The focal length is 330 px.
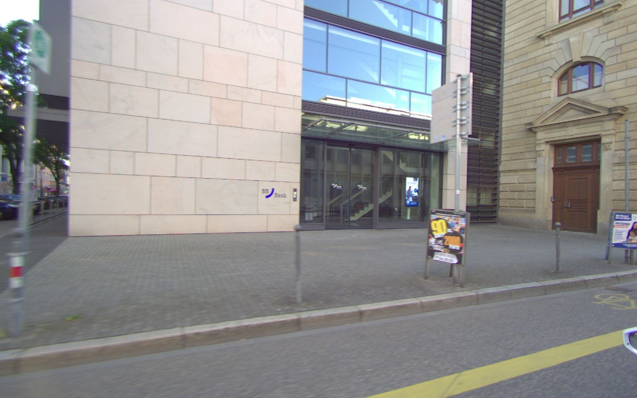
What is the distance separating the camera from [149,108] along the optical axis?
32.1ft

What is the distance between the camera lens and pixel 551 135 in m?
15.1

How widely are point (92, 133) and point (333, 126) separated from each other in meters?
7.41

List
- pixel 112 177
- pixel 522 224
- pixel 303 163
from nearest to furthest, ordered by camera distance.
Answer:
pixel 112 177, pixel 522 224, pixel 303 163

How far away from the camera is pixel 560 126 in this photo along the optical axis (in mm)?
14808

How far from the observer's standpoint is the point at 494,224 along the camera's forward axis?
1469cm

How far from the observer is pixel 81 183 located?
9.12m

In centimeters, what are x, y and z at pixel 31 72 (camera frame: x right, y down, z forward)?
(-298, -126, 344)

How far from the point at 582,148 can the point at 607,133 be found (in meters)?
1.37

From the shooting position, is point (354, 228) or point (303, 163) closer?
point (354, 228)

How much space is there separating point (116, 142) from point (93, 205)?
182 centimetres

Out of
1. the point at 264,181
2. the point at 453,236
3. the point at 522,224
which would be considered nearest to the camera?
the point at 453,236

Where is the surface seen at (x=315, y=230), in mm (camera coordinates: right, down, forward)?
(-110, 962, 10302)

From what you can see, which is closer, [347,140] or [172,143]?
[172,143]

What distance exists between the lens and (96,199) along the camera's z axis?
30.4 feet

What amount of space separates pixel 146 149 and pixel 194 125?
1.57 metres

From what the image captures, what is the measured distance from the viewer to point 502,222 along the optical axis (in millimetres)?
15859

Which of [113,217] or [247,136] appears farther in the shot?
[247,136]

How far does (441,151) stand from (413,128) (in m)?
3.91

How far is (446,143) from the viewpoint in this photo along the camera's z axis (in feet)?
48.8

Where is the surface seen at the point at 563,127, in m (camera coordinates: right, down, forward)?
(11.05, -3.08, 14.69)

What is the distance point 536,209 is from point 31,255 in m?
18.4

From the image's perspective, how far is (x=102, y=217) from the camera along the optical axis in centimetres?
935
